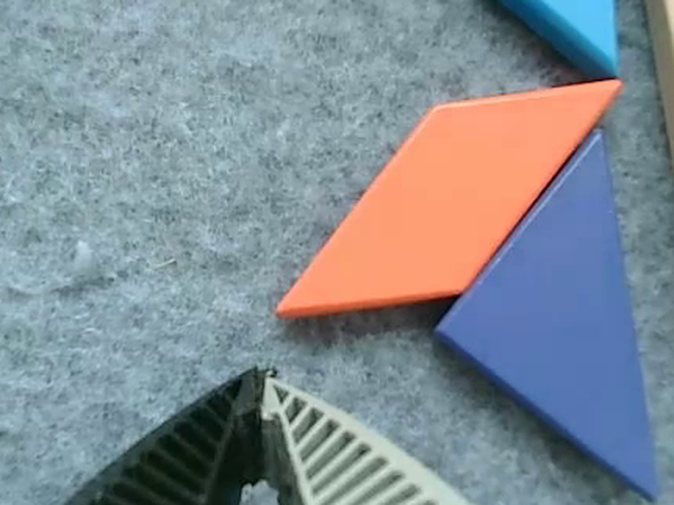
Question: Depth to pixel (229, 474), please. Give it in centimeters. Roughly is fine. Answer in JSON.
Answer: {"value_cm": 11}

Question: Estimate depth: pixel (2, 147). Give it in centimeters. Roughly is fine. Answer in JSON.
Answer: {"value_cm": 15}

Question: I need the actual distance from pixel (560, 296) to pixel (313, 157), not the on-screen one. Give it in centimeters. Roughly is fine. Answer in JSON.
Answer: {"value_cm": 5}

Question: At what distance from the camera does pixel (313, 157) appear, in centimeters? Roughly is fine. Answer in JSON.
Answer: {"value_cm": 14}

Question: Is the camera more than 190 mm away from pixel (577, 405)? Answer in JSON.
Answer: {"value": false}

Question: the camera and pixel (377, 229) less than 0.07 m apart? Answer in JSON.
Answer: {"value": false}

